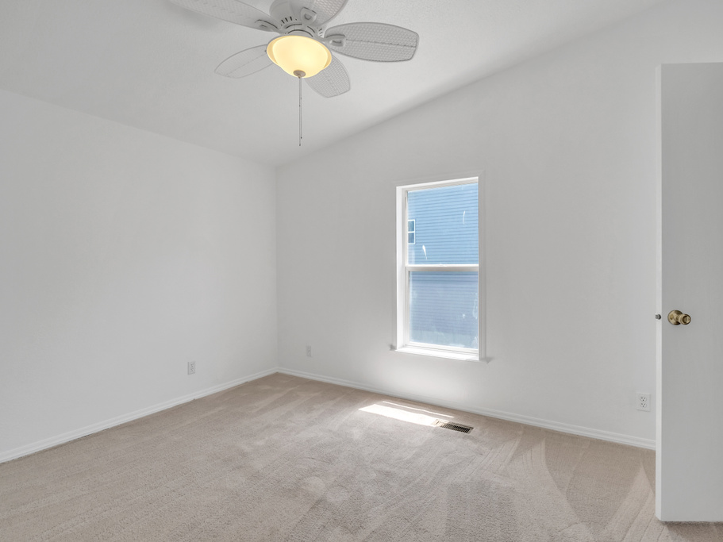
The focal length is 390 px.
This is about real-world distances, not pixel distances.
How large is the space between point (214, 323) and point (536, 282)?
288cm

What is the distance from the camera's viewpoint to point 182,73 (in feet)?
8.28

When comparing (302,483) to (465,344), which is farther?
(465,344)

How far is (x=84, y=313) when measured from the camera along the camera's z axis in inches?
112

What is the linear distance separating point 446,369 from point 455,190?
1.51 metres

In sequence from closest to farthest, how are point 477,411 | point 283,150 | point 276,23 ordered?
point 276,23 < point 477,411 < point 283,150

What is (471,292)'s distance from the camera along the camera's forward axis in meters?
3.28

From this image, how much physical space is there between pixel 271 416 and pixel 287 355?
1216 mm

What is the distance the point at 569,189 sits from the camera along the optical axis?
2769 mm

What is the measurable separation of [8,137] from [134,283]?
1.21 meters

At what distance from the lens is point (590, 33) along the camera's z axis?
271 centimetres

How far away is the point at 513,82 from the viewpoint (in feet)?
9.79

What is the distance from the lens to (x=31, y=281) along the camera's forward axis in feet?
8.42

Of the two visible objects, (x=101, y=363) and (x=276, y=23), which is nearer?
(x=276, y=23)

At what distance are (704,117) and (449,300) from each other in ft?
6.70

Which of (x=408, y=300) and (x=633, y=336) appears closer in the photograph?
(x=633, y=336)

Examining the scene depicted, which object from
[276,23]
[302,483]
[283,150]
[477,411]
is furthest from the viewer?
[283,150]

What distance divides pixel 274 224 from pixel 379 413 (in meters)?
2.36

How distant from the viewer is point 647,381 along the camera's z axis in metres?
2.54

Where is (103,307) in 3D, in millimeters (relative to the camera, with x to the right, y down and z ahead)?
(-1909, 271, 2938)

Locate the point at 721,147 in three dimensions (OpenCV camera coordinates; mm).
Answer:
(1655, -565, 1772)

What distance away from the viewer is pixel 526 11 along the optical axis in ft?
7.88

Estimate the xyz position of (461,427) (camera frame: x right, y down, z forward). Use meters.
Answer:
(0.74, 1.16, 2.89)
